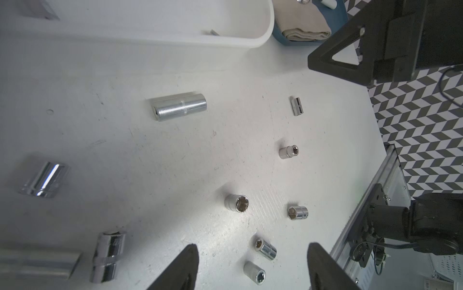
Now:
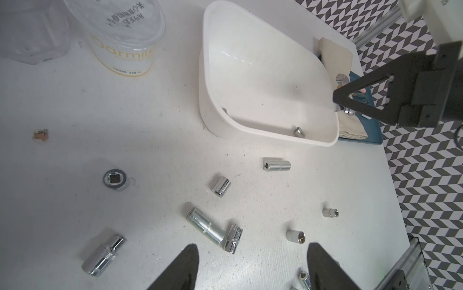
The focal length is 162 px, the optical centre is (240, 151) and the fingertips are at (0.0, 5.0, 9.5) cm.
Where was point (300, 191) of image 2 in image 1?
[239, 136]
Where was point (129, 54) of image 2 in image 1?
out of view
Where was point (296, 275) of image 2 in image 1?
[251, 246]
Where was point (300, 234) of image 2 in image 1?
[242, 201]
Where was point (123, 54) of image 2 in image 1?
out of view
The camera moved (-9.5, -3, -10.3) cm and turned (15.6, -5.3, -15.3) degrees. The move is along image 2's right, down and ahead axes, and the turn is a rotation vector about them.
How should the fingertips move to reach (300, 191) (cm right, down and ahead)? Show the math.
Match in image 1: (239, 136)
Lens distortion: small
With the camera's turn undone = (239, 136) rotated by (-15.6, 5.3, 15.3) degrees = (252, 182)
Disparity in x = 252 − 300 = -48 px
Pixels from centre = 252 − 240 = 12 px
Depth = (focal length × move right − pixels from centre × move ahead) ÷ disparity = (162 × (-9.5) − 12 × (-10.3)) ÷ (-48) = (-1539 − (-123.6)) ÷ (-48) = -1415.4 ÷ (-48) = 29.5 cm
Right of the camera ≈ 10.8 cm
Down from the camera ≈ 6.7 cm
Offset = (right, down, depth) − fingertips = (10.8, 6.7, 29.5) − (0.0, 5.0, 9.5) = (10.8, 1.7, 20.0) cm
Would the fingertips close on that exact spot? no
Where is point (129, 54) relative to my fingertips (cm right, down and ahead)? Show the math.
Match in image 1: out of view, so can't triangulate
Estimated depth ≈ 15.7 cm
Right of the camera ≈ -10.8 cm
Down from the camera ≈ -8.9 cm
Offset = (right, down, depth) − fingertips = (-10.8, -8.9, 15.7) − (0.0, 5.0, 9.5) = (-10.8, -13.9, 6.2) cm
Would the fingertips close on that exact spot? no
